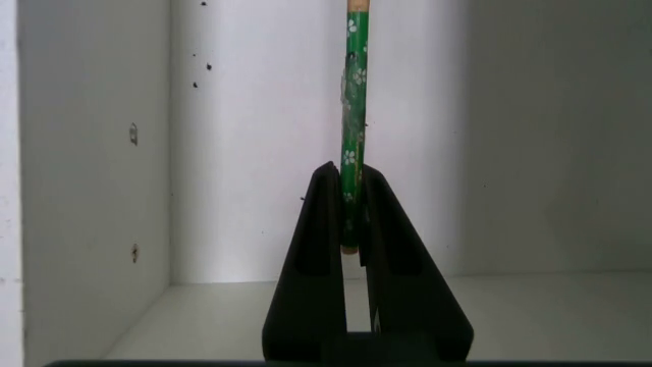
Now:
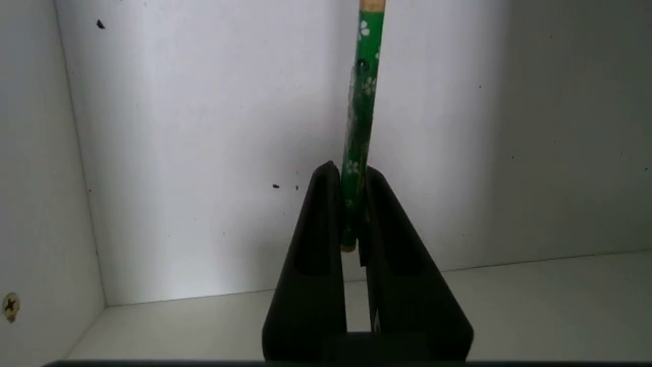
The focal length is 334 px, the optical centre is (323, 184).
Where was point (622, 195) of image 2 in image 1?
[582, 220]
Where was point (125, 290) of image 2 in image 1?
[187, 273]
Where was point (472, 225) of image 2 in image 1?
[456, 238]
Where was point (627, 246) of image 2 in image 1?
[592, 265]
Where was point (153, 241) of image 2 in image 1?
[211, 235]
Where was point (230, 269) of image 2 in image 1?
[266, 261]
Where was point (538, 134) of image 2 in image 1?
[504, 167]
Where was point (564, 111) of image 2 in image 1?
[524, 151]
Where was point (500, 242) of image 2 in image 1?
[481, 253]
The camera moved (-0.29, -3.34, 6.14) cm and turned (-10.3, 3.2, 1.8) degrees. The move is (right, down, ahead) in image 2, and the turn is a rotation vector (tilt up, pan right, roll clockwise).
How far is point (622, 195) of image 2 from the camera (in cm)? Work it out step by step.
Same point in image 1: (582, 220)
Lens distortion: small
Without the rotation = (582, 220) rotated by (10.3, -3.2, -1.8) degrees = (553, 152)
Shift in x = 553 - 622 = -69 px
Pixels from centre = 553 - 323 = 230 px
Depth = (focal length × move right - pixels from centre × move ahead) / shift = (334 × (-0.29) - 230 × 6.14) / (-69) = (-96.86 - 1412.2) / (-69) = -1509.06 / (-69) = 21.9 cm
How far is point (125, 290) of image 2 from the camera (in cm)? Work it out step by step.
Same point in image 1: (187, 273)
Lens distortion: small
Without the rotation = (187, 273) rotated by (10.3, -3.2, -1.8) degrees = (171, 217)
Shift in y = 217 - 290 = -73 px
Pixels from centre = 217 - 184 = 33 px
Depth = (focal length × move down - pixels from centre × move ahead) / shift = (334 × (-3.34) - 33 × 6.14) / (-73) = (-1115.56 - 202.62) / (-73) = -1318.18 / (-73) = 18.1 cm
